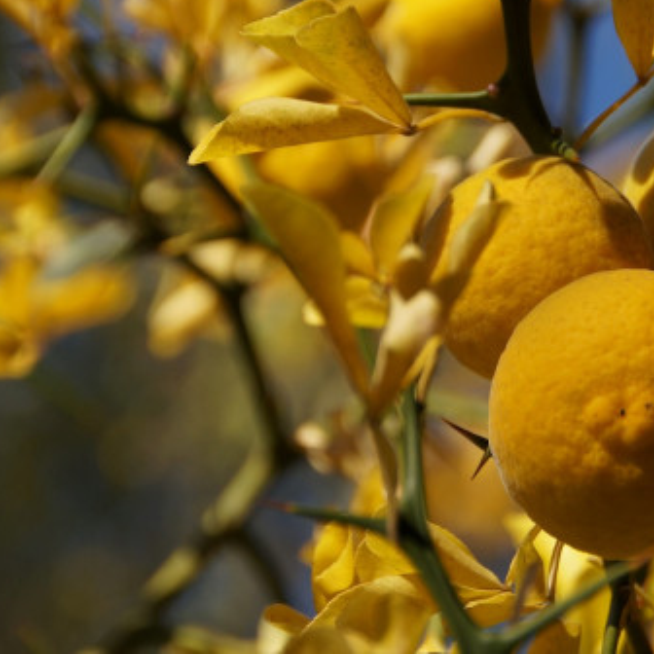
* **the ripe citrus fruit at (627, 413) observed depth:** 31.8 cm
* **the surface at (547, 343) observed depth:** 32.6 cm
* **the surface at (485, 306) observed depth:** 34.9 cm
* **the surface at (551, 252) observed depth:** 34.4 cm
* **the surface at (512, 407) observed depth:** 32.9 cm
